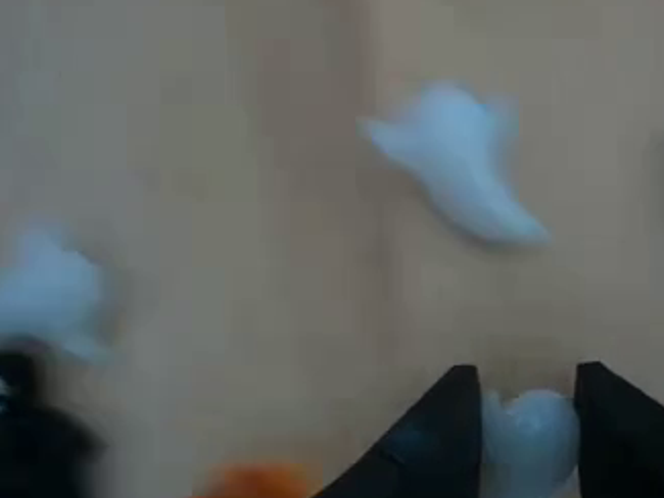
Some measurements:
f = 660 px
The z-distance from the camera to the white ghost at (519, 464) is 0.098 m.
The camera is separated from the point at (636, 409) by 0.080 m.
Depth-wise, of the point at (70, 241) and the point at (505, 413), the nearer is the point at (505, 413).
